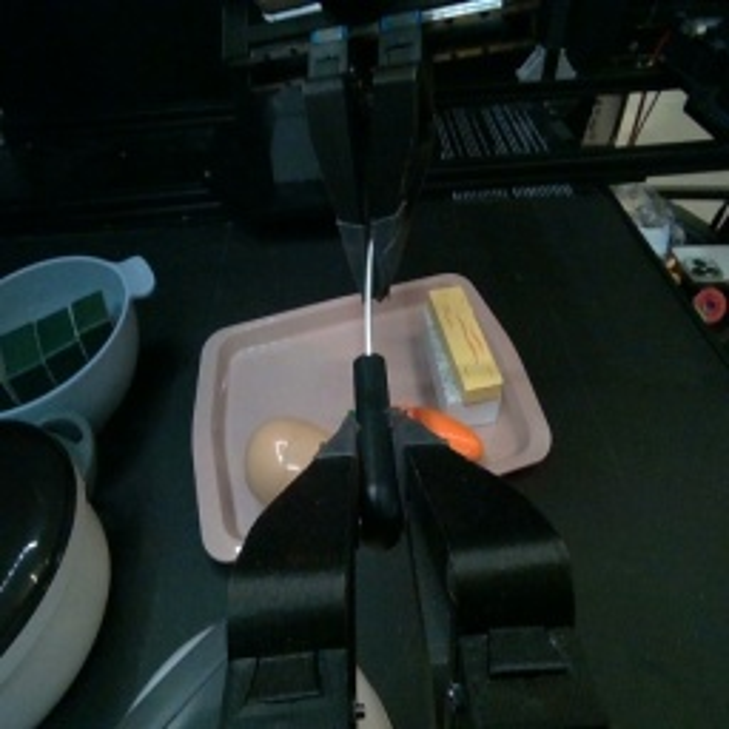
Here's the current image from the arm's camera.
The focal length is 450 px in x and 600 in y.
**What's the camera's distance to the yellow block located at <465, 343>?**
34.2cm

**Estimate the camera's range to the surface at <531, 482>.**
31.0cm

**Let me know the depth of the white bowl located at <84, 283>.**
37.7cm

**Check if the surface at <192, 371> is closer to camera than the surface at <72, 511>. Reply YES or NO.**
NO

**Check whether the distance from the camera to the surface at <588, 274> exceeds 93cm. Reply YES or NO.**
NO

**depth check: the surface at <499, 622> beyond the surface at <408, 311>? Reply YES or NO.**
NO

**the depth at the surface at <260, 459>?**
28.3cm

**Work out how far the yellow block located at <465, 343> is from the white bowl located at <84, 283>.**
32.1cm

